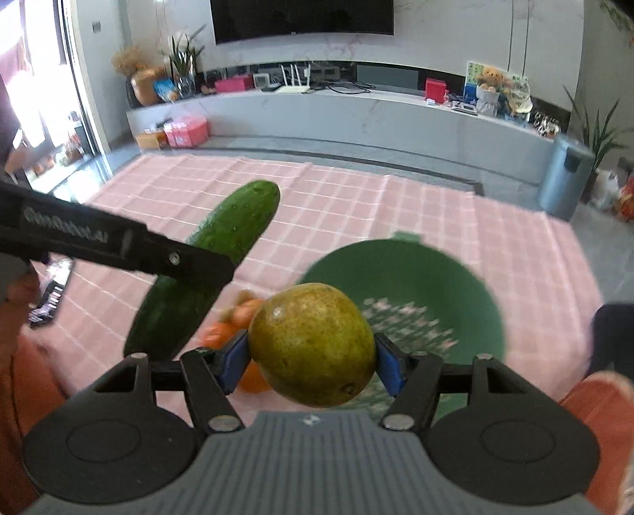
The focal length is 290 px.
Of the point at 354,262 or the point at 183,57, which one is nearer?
the point at 354,262

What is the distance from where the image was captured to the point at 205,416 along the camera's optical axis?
5.8 cm

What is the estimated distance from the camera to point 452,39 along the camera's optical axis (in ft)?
3.876

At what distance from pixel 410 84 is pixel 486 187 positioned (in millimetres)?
808

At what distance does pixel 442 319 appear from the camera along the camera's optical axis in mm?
316

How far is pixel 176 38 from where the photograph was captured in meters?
1.632

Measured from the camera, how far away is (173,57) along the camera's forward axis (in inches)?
66.71

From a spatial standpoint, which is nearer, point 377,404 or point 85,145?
point 377,404

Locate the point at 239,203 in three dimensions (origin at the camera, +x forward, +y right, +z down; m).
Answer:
(0.182, -0.047, -0.041)

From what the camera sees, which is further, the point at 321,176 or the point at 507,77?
the point at 507,77

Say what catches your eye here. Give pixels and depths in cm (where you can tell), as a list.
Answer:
- green basket (416,277): 32.3 cm
- yellow-green pear (313,342): 11.0 cm
- grey bin (566,182)
- long grey counter (356,115): 154.0 cm

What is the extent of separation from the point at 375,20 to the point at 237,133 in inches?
47.21

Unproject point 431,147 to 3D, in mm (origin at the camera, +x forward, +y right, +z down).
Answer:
(1508, 675, -688)

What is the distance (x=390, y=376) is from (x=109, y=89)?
3.168 metres

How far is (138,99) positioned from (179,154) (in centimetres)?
83.3

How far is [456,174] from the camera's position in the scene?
4.664ft

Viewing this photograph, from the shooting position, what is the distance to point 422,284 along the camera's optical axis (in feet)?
1.059

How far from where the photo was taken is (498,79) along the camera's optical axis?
1198mm
